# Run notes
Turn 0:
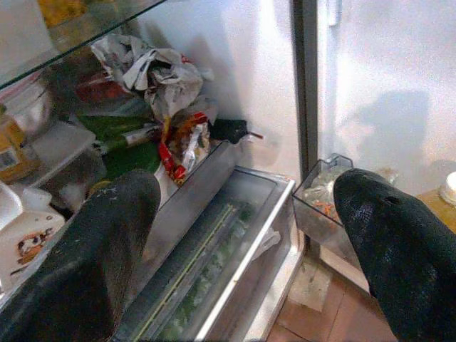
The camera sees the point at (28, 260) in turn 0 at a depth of 31.5 cm.
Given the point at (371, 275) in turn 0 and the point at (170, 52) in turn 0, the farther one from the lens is the point at (170, 52) in turn 0.
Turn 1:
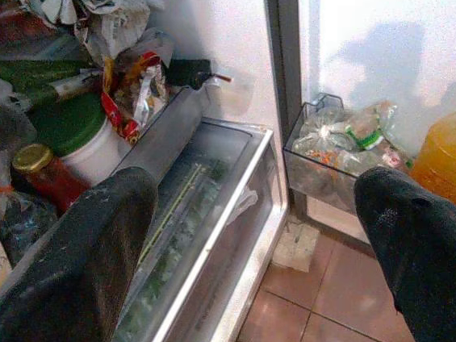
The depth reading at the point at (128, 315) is 45.4 cm.
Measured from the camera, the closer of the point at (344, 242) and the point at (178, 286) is the point at (178, 286).
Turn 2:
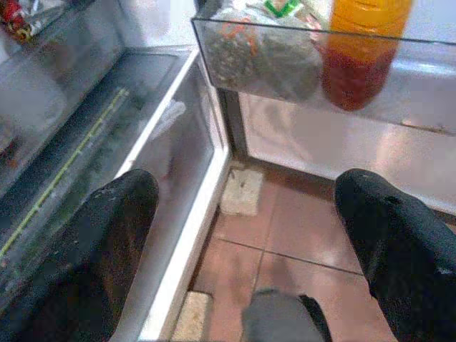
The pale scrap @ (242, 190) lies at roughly 74.5 cm from the camera.
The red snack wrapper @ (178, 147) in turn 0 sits 49.5 cm from the camera.
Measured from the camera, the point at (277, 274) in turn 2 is 63.3 cm away.
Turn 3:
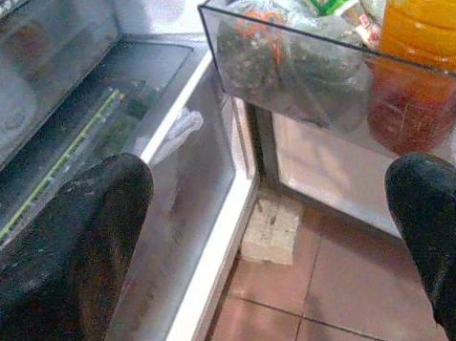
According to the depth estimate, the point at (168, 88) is 44.3 cm from the camera.
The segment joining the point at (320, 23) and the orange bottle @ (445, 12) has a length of 10.9 cm.
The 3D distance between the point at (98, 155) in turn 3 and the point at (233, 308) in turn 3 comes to 38.2 cm.
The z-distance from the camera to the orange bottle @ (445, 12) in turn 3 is 19.0 cm.
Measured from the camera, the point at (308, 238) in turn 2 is 66.9 cm away.
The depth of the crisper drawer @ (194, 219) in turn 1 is 53.7 cm.
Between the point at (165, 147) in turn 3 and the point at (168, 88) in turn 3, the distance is 8.5 cm.
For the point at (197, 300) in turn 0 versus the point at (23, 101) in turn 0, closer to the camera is the point at (23, 101) in turn 0.
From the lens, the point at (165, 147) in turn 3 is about 39.4 cm away.
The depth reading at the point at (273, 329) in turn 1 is 75.2 cm.
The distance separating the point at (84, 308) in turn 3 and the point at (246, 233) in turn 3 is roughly 65.3 cm.
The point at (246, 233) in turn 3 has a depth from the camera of 71.2 cm.
